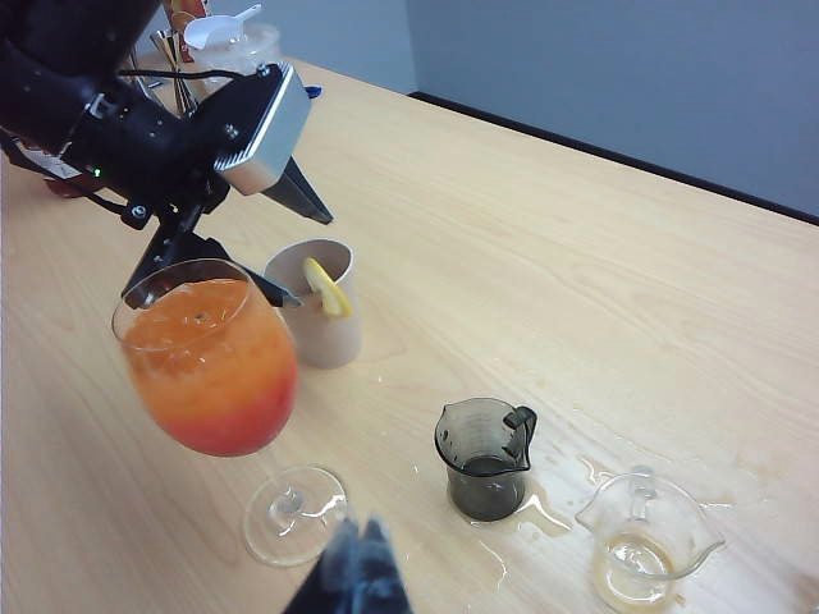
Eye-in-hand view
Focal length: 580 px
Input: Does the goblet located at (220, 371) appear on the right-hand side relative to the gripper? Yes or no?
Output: no
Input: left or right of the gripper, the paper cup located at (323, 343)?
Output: left
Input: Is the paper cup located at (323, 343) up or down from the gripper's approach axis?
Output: down
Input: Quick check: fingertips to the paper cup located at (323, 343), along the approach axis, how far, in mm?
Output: 329 millimetres
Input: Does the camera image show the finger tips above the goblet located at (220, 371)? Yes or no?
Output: no
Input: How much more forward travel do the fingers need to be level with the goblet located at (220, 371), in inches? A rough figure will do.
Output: 6 inches
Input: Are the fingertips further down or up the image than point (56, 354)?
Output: down
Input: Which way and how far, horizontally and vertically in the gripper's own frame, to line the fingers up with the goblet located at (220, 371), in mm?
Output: left 84 millimetres / down 84 millimetres
